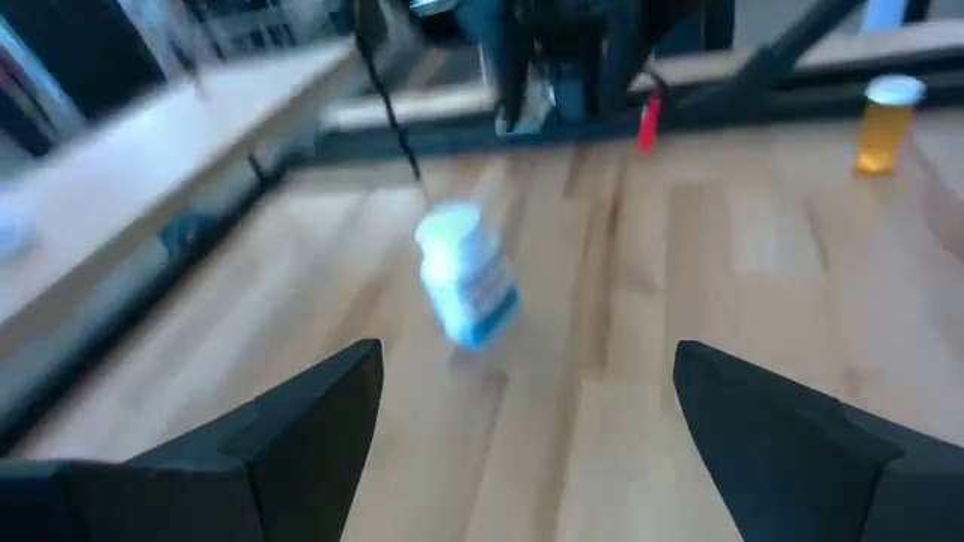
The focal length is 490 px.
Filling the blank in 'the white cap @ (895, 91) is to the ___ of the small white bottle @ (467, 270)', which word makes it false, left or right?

left

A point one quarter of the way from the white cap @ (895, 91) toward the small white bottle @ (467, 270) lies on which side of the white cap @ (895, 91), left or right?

left

